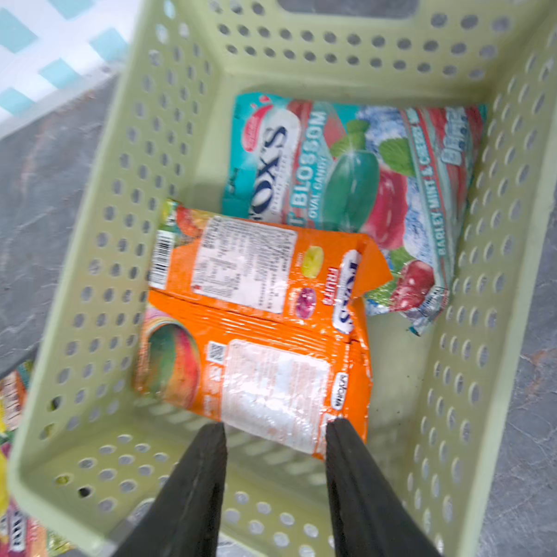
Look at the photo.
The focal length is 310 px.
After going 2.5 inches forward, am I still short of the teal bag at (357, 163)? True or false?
true

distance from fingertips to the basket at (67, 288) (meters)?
roughly 0.141 meters

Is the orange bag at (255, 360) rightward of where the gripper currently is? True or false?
false

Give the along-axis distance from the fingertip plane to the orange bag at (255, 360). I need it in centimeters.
roughly 8.6 centimeters

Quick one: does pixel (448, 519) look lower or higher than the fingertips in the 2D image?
lower

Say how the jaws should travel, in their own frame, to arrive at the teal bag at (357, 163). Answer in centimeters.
4.9 centimeters right / 5.7 centimeters up / 13.8 centimeters forward

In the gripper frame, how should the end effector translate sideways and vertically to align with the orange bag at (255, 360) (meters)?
0.014 meters left / 0.044 meters down

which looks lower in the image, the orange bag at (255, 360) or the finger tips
the finger tips

